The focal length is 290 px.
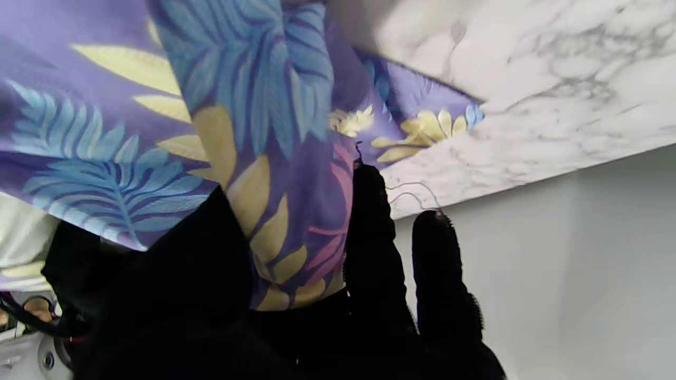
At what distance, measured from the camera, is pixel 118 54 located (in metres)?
0.127

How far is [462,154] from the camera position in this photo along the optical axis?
0.312 m

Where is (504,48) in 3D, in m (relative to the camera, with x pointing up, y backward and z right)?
(0.088, -0.164, 0.099)

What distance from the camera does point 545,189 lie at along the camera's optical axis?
42.9cm

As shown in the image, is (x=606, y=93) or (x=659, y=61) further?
(x=606, y=93)

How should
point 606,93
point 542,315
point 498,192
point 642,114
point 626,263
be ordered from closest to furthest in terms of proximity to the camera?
point 606,93
point 642,114
point 626,263
point 542,315
point 498,192

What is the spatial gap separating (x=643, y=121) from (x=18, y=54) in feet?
1.431

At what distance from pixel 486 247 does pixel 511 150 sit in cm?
24.1

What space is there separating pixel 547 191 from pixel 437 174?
19.5cm

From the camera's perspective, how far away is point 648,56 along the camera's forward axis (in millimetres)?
173

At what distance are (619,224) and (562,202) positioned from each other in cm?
6.9

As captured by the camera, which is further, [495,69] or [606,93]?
[606,93]

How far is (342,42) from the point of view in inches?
5.88

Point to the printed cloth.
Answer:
[264,159]

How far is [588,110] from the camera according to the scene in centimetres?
23.2

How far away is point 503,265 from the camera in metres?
0.460

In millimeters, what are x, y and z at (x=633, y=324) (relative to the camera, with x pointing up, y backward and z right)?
(-138, -319, 341)

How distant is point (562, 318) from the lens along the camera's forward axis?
0.378 meters
